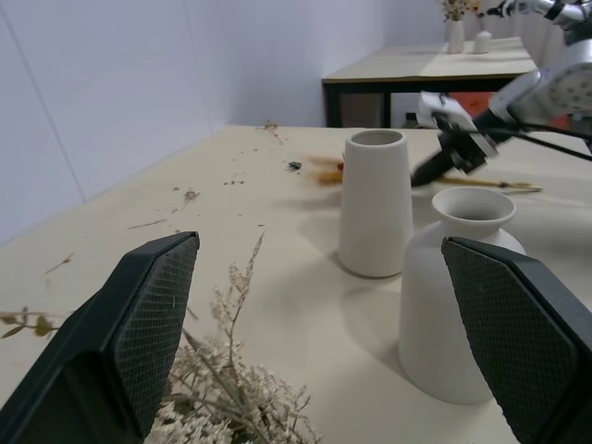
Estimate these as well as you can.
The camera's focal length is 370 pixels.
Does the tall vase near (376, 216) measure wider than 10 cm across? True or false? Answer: False.
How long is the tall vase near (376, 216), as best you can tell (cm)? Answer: About 14.6 cm.
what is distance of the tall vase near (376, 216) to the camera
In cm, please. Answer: About 35.0 cm.
